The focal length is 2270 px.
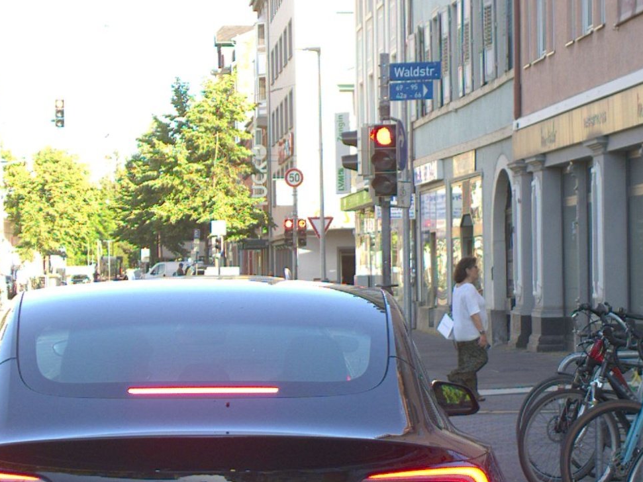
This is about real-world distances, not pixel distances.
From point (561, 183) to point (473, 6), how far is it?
1147 centimetres

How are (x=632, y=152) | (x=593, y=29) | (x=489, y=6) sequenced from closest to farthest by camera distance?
(x=632, y=152)
(x=593, y=29)
(x=489, y=6)

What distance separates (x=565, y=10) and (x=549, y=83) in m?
1.47

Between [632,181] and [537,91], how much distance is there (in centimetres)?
741

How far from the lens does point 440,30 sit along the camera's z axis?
52968 mm

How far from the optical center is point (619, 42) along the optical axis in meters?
33.0

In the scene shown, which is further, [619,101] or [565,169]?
[565,169]

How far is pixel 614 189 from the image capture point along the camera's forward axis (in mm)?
32882

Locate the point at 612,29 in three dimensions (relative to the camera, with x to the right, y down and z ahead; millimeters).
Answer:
(4320, -3119, 34095)

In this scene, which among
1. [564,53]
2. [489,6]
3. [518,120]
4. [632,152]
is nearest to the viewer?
[632,152]

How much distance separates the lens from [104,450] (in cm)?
575

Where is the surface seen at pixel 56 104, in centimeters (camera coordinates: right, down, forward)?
(-752, -385, 6431)

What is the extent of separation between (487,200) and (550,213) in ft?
24.6

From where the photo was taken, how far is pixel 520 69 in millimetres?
42367

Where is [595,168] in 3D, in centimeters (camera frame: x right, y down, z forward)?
(423, -111, 3539)

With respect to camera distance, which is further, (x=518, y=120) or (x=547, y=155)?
(x=518, y=120)

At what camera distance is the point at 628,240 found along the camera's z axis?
32576 millimetres

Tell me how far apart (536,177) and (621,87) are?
7386mm

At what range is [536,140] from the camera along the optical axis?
4008 centimetres

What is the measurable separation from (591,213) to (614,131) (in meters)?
4.57

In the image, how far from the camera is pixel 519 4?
42.4m

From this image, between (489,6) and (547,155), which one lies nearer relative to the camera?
(547,155)

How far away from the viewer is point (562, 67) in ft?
123
